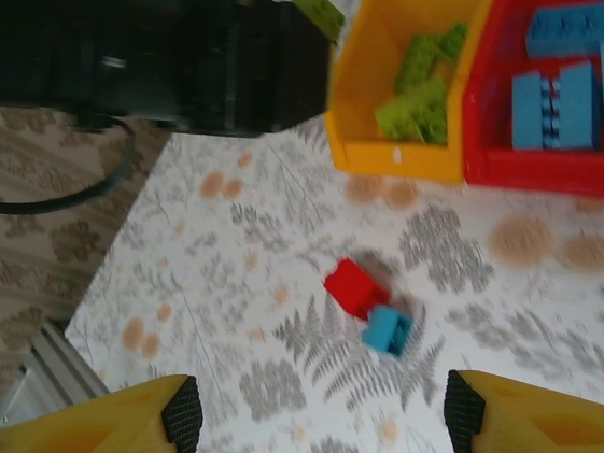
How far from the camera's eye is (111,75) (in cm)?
16.1

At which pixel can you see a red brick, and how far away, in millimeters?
(356,286), 325 millimeters

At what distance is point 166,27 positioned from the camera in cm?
16.9

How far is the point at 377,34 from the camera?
0.385 metres

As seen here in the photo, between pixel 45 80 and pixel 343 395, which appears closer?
pixel 45 80

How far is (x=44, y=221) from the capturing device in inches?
23.60

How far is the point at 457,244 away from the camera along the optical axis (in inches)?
12.73

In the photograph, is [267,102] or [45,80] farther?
[267,102]

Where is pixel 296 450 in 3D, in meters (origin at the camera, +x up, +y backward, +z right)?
(-0.181, -0.336, -0.004)

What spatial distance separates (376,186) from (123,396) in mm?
332

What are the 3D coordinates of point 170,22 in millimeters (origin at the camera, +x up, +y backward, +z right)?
(82, -171, -53)

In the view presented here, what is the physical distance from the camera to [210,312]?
1.469ft

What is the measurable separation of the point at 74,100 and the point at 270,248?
28.7 cm

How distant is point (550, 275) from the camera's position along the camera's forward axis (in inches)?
10.94

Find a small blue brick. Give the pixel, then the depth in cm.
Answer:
[387,330], 29.8 cm

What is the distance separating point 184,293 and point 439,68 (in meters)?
0.359

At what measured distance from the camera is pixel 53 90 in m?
0.154

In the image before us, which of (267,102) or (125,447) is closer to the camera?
(125,447)

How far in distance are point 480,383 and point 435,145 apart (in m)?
0.261
